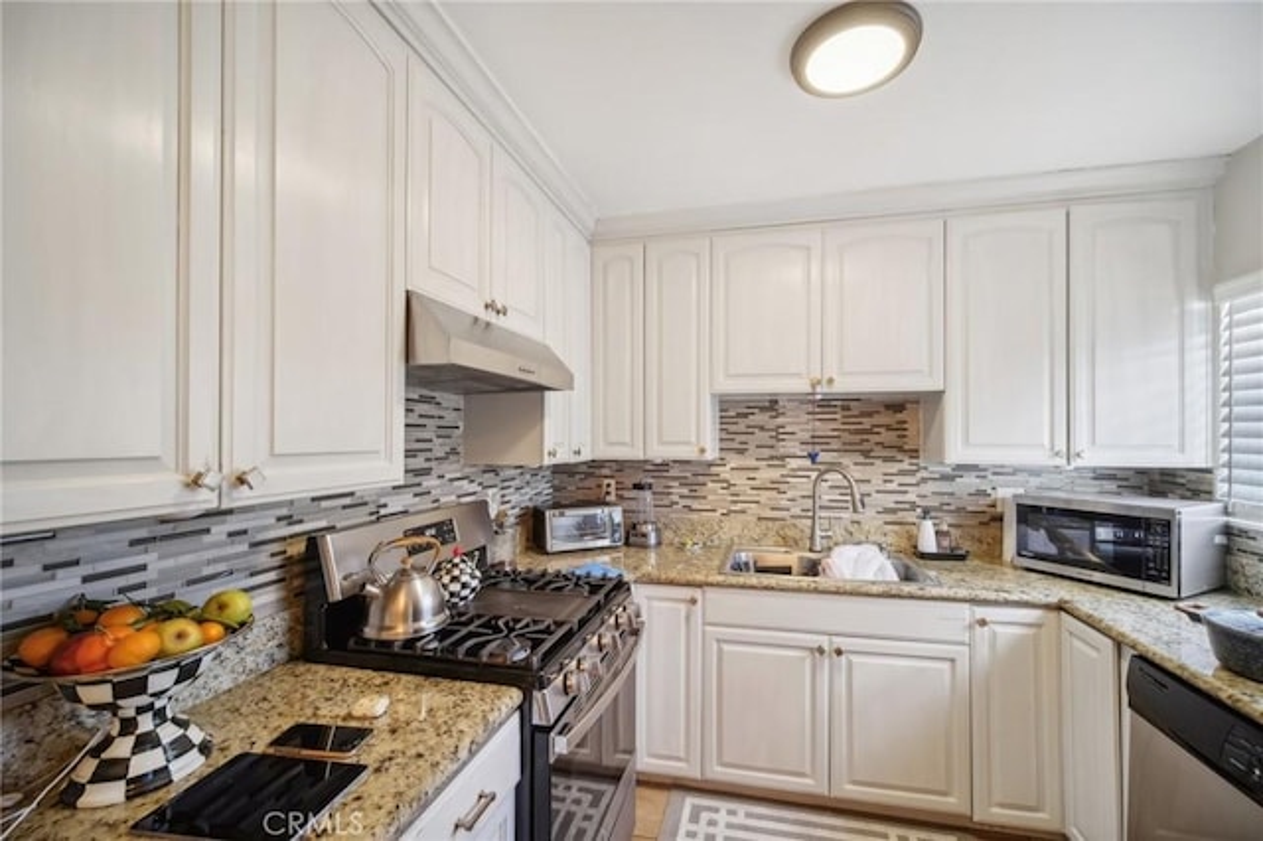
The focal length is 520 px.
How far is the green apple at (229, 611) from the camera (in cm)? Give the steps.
Edges: (199, 609), (253, 609)
Physical span ~ 9.6 cm
Span in the image = 253 - 199 = 54 px
Depth = focal length * physical span / span in the image = 520 * 9.6 / 54 = 92.4 cm
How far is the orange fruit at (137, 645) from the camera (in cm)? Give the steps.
Edges: (106, 657), (162, 641)
Physical span ~ 8.5 cm
Span in the image = sqrt((162 - 106)**2 + (657 - 641)**2) = 58 px
Depth = focal length * physical span / span in the image = 520 * 8.5 / 58 = 76.2 cm
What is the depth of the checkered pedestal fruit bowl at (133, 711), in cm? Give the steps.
Edges: (4, 667), (245, 631)
Physical span ~ 36.5 cm
Span in the image = sqrt((245 - 4)**2 + (667 - 631)**2) = 244 px
Depth = focal length * physical span / span in the image = 520 * 36.5 / 244 = 77.8 cm
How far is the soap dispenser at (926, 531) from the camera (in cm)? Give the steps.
Edges: (925, 507), (927, 554)
Physical span ~ 20.3 cm
Span in the image = sqrt((927 - 925)**2 + (554 - 507)**2) = 47 px
Depth = focal length * physical span / span in the image = 520 * 20.3 / 47 = 224.6 cm
